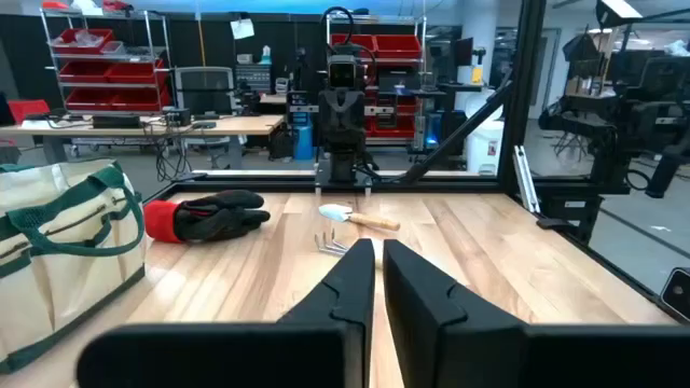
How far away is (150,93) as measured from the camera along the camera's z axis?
459.4 cm

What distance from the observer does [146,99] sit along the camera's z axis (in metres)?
4.614

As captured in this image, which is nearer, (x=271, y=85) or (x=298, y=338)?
(x=298, y=338)

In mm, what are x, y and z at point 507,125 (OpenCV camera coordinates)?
(339, -153, 739)

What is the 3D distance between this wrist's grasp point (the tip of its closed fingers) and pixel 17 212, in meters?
0.311

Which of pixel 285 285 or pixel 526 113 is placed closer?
pixel 285 285

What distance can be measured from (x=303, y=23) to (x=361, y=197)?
14.881 ft

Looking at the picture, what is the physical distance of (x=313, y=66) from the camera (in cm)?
468.7

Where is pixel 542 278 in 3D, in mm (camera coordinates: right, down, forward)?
(254, 106, 452)

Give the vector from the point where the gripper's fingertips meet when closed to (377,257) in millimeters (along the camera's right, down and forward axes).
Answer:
(33, 67, 392)

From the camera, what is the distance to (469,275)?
18.04 inches

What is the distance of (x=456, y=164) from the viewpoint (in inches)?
169.23

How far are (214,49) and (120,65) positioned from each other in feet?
3.896

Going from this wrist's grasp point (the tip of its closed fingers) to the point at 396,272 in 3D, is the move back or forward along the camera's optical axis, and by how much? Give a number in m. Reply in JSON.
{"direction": "back", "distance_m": 0.025}

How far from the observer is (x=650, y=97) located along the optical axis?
26.53 inches

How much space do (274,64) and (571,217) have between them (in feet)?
15.434

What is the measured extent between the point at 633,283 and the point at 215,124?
87.20 inches

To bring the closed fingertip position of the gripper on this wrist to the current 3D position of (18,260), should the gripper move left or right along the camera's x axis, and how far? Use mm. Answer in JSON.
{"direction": "left", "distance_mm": 277}

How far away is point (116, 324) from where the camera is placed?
0.359 meters

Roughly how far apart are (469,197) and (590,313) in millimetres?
383

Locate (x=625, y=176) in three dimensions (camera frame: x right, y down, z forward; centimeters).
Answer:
(62.3, -4.7, 77.4)

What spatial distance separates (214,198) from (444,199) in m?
0.451

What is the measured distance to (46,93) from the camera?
4.544m

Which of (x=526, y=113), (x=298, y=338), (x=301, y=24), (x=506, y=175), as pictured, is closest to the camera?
(x=298, y=338)

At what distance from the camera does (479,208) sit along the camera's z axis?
69.2 centimetres

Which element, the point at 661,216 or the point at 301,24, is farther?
the point at 301,24

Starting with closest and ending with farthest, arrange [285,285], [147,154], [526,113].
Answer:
[285,285]
[526,113]
[147,154]
